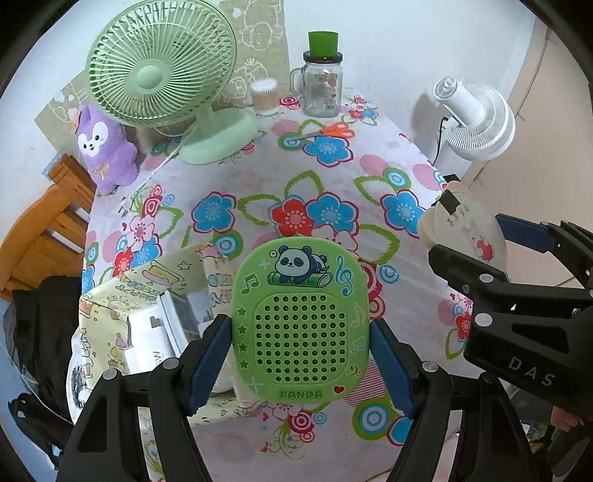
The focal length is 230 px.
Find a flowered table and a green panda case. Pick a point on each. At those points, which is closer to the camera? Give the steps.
Flowered table: pixel (259, 185), depth ≈ 33.7 cm
Green panda case: pixel (301, 319), depth ≈ 11.3 cm
Compare the depths: 11.3 < 33.7
Closer: green panda case
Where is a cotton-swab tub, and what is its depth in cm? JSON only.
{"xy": [264, 97], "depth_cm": 37.6}
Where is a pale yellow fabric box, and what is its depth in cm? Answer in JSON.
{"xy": [148, 297], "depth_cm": 22.8}
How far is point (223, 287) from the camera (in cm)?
18.9
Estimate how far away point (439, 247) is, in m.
0.112
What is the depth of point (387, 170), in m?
0.338
